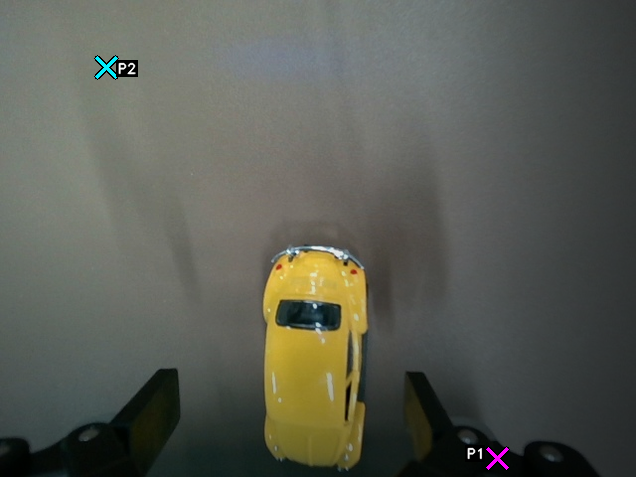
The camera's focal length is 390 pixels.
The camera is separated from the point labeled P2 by 7 inches.
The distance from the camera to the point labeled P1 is 4 inches.
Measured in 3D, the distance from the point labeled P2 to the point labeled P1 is 8 inches.
